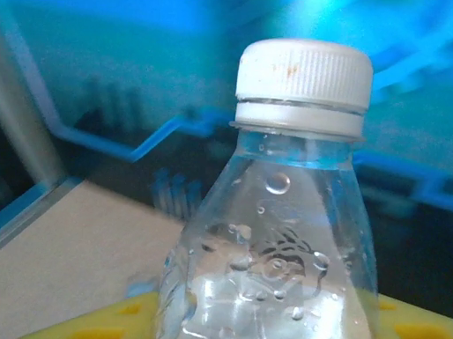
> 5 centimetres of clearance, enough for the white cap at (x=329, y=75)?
Yes.
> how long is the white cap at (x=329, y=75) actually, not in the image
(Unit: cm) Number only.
3.4
